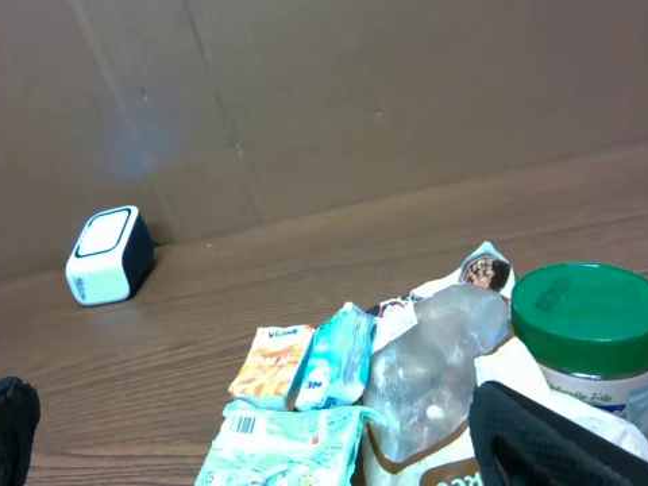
Input: Before I do anything, I need to know how wide the white barcode scanner is. Measure in mm. Reply in plain English.
Output: The span of the white barcode scanner from edge to edge is 122 millimetres.
Input: How long is the teal packet near x=339, y=359 in actual size (mm)? Reply in plain English.
Output: Taking its longest dimension, the teal packet near x=339, y=359 measures about 75 millimetres.
Input: If you measured straight from the teal packet near x=339, y=359 to the white barcode scanner near x=108, y=267 with a ruler, what would you get (mm)? Reply in plain English.
Output: The white barcode scanner near x=108, y=267 lies at a distance from the teal packet near x=339, y=359 of about 354 millimetres.
Input: Work out which of the green-lidded jar and the teal packet near x=339, y=359 is closer to the camera. Reply in plain English.
Output: Of the green-lidded jar and the teal packet near x=339, y=359, the shallower in depth is the green-lidded jar.
